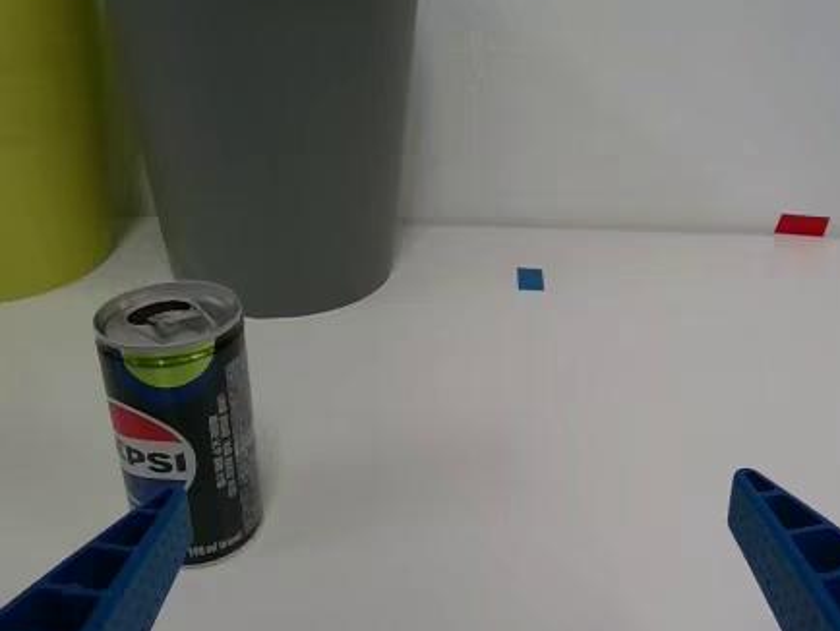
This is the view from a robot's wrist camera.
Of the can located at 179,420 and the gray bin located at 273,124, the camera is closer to the can.
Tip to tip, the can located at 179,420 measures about 113 mm.
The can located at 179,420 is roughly 49 mm across.
